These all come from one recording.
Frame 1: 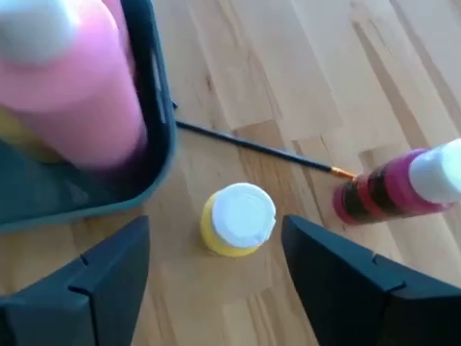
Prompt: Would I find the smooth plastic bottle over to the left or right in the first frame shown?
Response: Left

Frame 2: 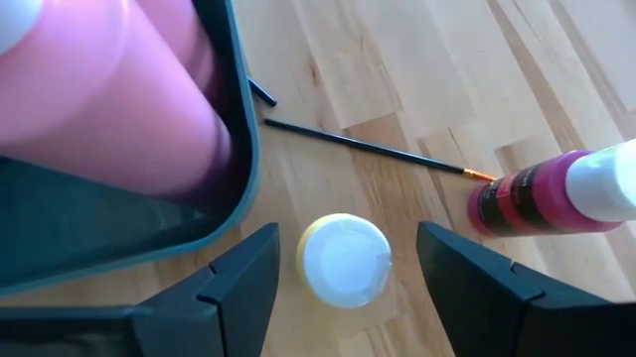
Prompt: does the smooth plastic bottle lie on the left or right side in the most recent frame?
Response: Right

